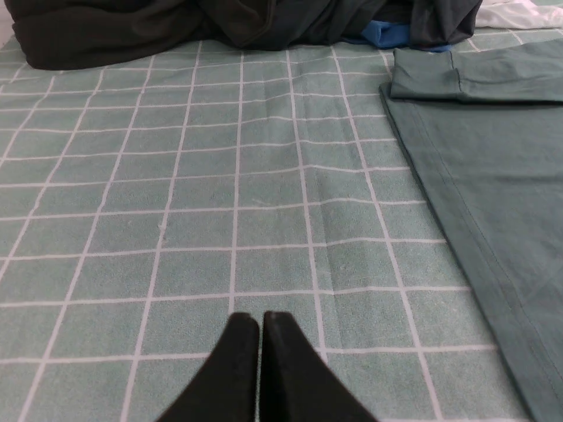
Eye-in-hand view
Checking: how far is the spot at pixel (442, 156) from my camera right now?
40 cm
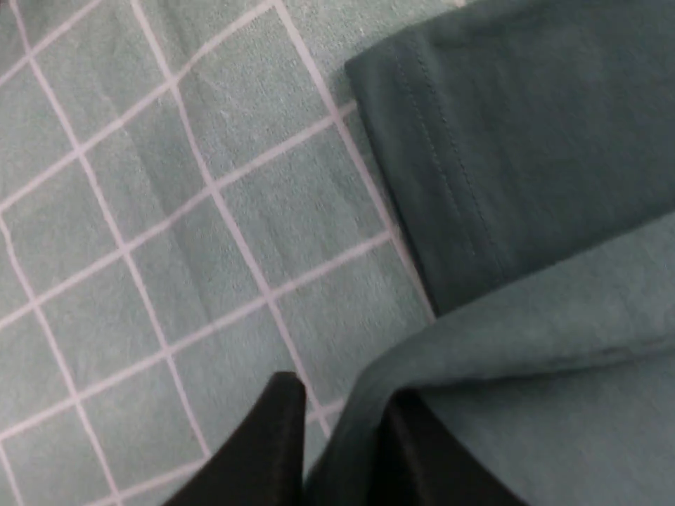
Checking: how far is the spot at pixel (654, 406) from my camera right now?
16 cm
